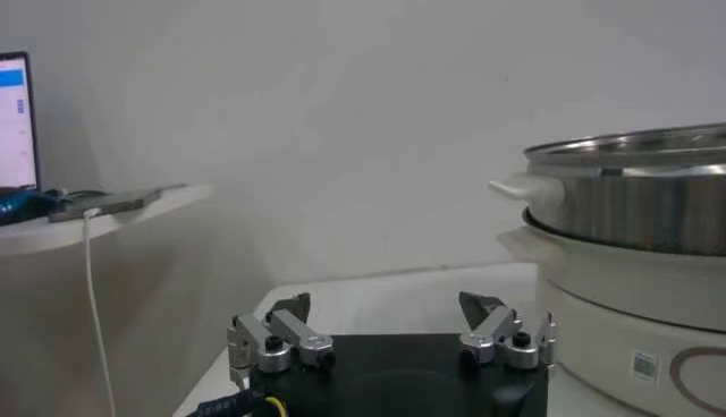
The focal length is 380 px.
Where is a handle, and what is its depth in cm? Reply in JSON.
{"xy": [540, 190], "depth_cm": 32.5}
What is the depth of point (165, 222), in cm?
72.7
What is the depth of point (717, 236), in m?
0.239
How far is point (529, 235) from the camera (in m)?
0.363
